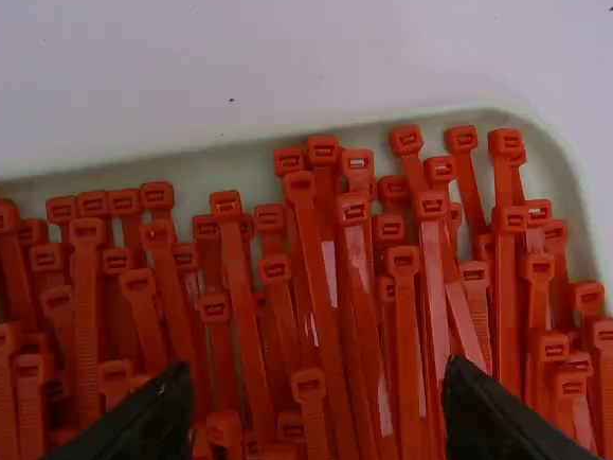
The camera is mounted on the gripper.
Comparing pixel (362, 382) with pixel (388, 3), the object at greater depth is pixel (388, 3).
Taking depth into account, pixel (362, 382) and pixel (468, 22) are 13 cm apart.
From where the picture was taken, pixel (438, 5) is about 15 cm away.
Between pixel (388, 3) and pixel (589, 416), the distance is 15 cm.
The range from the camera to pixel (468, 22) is 15 cm.
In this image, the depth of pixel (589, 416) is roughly 12 cm.
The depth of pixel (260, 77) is 14 cm.
